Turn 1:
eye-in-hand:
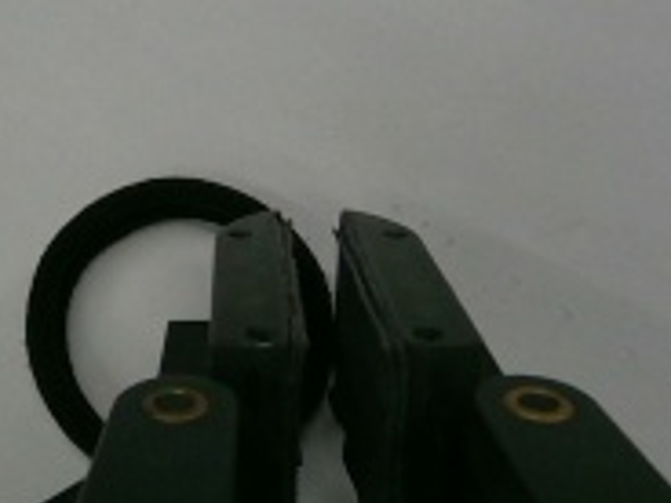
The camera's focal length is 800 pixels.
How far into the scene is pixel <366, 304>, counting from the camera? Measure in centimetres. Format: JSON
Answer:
{"estimate_cm": 8.3}
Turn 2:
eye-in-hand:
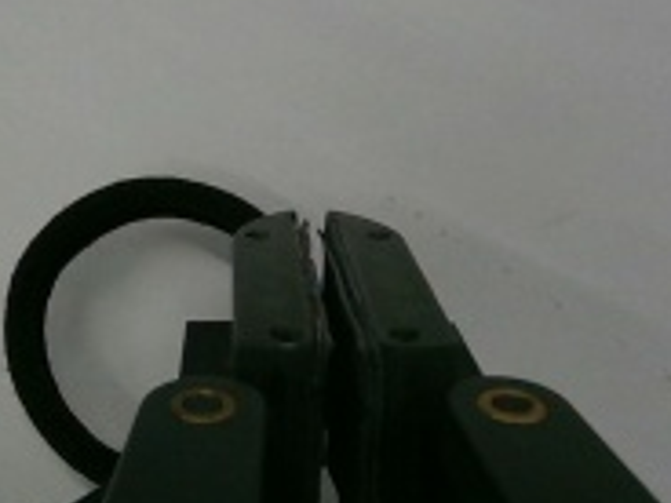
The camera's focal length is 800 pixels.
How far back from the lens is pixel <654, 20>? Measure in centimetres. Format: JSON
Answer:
{"estimate_cm": 14.2}
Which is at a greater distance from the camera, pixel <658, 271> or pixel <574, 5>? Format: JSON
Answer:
{"estimate": "pixel <574, 5>"}
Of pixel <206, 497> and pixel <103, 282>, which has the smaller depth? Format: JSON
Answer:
{"estimate": "pixel <206, 497>"}
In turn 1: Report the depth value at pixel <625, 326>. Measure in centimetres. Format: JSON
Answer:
{"estimate_cm": 11.8}
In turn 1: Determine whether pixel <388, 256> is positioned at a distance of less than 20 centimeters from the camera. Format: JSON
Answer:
{"estimate": true}
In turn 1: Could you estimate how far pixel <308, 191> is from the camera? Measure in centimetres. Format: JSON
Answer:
{"estimate_cm": 12.8}
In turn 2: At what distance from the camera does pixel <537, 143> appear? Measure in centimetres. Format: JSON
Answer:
{"estimate_cm": 13.2}
